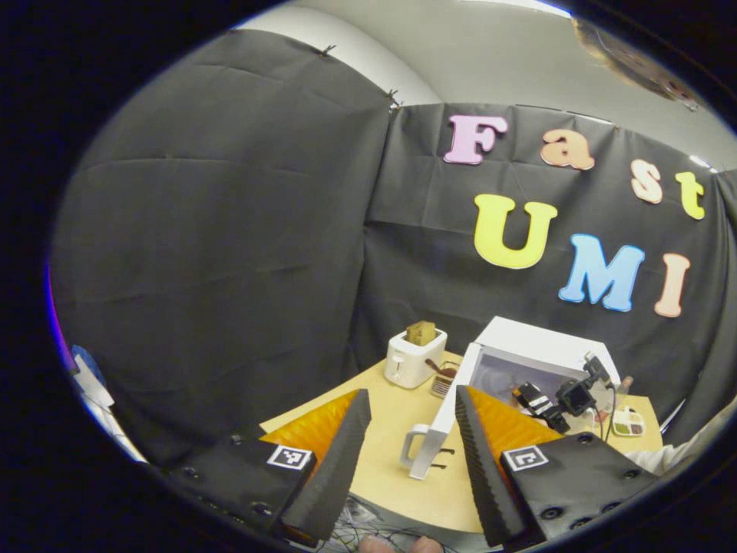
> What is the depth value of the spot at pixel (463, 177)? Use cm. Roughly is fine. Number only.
98
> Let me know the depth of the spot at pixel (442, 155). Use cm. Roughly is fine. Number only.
104
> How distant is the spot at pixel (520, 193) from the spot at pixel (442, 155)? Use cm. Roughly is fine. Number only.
44
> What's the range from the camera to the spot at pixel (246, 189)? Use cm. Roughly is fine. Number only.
72
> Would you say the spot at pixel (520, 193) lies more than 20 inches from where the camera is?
Yes
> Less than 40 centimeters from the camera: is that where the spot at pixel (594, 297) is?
No
